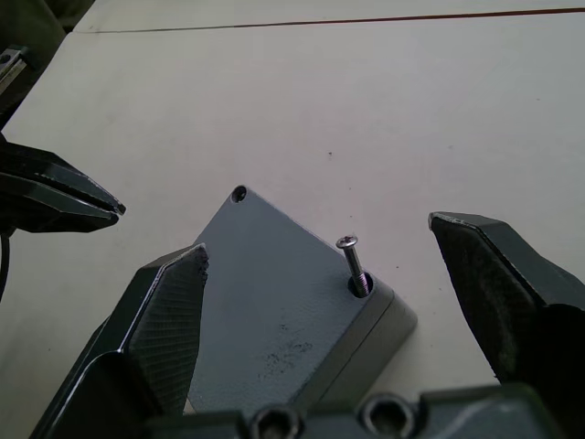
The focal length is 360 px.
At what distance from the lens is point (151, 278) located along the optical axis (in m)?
0.076

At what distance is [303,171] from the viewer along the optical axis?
21.4 cm

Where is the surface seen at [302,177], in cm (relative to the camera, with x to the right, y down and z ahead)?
(0.4, -2.3, 21.2)

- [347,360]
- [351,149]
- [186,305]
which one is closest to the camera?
[186,305]

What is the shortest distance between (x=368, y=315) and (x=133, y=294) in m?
0.071

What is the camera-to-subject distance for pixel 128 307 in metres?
0.069

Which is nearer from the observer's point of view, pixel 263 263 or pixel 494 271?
pixel 494 271

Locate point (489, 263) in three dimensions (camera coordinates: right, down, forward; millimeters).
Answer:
(40, 9, 72)

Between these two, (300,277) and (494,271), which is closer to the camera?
(494,271)

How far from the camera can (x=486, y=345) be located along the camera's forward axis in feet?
0.240

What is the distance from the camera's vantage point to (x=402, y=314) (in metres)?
0.133

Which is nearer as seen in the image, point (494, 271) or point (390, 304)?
point (494, 271)

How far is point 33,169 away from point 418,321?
0.167 m

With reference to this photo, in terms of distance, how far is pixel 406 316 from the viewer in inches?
5.35

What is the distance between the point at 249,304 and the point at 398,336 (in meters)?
0.059

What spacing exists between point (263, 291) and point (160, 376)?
63 mm

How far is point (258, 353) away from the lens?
0.120m

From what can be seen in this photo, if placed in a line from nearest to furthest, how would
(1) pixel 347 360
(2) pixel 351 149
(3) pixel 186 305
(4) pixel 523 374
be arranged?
(4) pixel 523 374
(3) pixel 186 305
(1) pixel 347 360
(2) pixel 351 149

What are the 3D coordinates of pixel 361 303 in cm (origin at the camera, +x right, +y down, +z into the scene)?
(2.0, 2.6, 10.7)

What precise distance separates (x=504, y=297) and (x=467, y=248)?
0.049ft

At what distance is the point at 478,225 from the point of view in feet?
0.258

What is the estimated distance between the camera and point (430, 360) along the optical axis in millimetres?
139

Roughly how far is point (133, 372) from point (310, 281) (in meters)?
0.066
